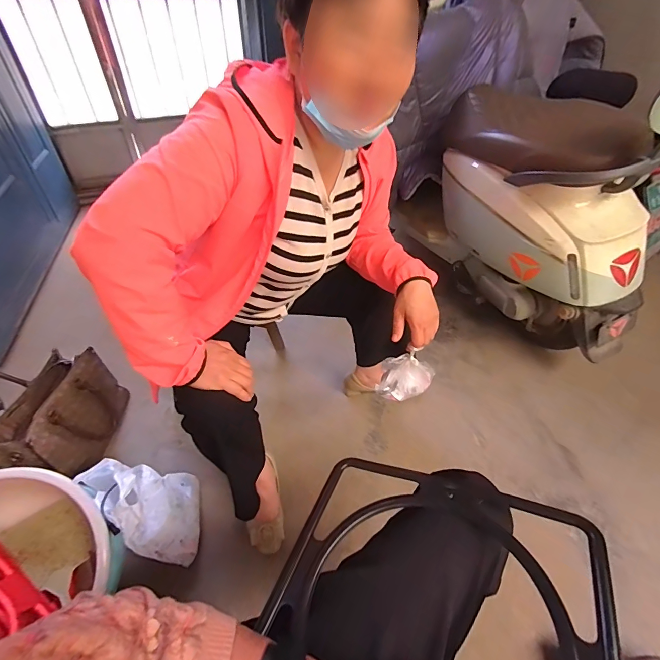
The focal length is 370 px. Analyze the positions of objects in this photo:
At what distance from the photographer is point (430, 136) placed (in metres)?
1.378

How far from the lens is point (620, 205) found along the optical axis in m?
0.905

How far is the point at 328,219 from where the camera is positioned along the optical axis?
677mm

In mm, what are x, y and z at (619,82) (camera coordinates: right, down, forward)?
(1025, -877, 1310)

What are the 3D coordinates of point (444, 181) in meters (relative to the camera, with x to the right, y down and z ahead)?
(0.382, -0.496, 1.232)

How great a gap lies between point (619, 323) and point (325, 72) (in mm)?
1033

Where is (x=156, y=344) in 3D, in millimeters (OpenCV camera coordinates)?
(-247, 21, 525)

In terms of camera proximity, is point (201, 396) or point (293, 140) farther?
point (201, 396)

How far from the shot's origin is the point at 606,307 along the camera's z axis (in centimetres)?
98.2

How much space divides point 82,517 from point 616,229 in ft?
4.341

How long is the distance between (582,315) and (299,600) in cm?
100.9

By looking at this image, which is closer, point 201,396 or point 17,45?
point 201,396

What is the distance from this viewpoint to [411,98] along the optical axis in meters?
1.238

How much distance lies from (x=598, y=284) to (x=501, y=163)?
0.400 m

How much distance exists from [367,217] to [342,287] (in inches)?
7.59

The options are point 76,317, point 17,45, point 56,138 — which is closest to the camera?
point 76,317

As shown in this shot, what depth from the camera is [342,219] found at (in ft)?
2.323

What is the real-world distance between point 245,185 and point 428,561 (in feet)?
1.724

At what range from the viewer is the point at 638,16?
1916 mm

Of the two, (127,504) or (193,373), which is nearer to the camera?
(193,373)

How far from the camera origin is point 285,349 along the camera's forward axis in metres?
1.359

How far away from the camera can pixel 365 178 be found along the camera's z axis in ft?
2.298

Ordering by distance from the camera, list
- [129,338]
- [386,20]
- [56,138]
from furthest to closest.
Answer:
[56,138]
[129,338]
[386,20]
